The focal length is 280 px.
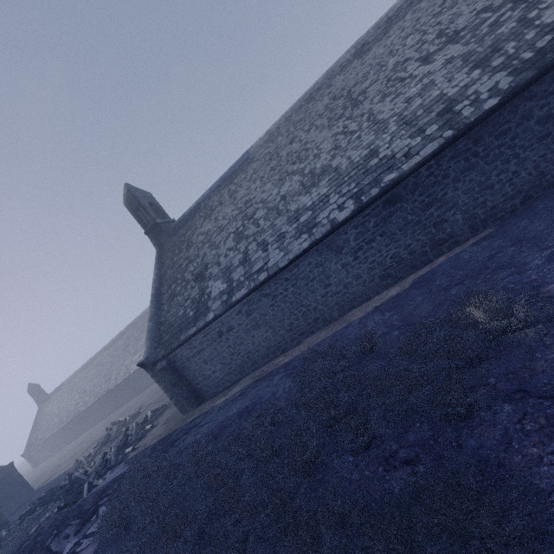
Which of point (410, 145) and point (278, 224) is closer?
point (410, 145)

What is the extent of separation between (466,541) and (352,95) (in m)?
13.9

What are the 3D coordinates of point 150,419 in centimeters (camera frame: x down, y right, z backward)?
(867, -772, -1686)

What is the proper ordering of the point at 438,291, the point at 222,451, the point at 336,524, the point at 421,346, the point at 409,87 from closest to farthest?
the point at 336,524 < the point at 421,346 < the point at 222,451 < the point at 438,291 < the point at 409,87

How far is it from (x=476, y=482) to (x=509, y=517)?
2.27ft

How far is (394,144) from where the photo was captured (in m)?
9.17

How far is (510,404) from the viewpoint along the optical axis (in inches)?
136

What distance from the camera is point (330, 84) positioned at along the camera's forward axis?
13.6 meters

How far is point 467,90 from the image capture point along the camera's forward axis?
8.24 metres

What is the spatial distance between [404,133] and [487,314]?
698 cm

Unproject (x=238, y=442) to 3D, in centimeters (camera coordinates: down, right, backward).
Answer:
(384, -89, -641)

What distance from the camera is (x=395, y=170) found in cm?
871

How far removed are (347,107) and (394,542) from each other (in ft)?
43.9

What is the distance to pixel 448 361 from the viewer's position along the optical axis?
427cm

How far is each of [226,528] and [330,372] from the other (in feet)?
11.5

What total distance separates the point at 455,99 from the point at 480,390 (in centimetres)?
878

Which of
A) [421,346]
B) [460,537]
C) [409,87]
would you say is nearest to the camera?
[460,537]

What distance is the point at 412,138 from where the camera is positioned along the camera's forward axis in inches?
347

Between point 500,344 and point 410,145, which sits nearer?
point 500,344

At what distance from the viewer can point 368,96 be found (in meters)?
11.1

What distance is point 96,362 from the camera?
45219mm

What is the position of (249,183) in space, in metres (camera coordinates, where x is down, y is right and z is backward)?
(-4.76, -1.39, -14.16)

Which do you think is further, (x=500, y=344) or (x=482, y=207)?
(x=482, y=207)
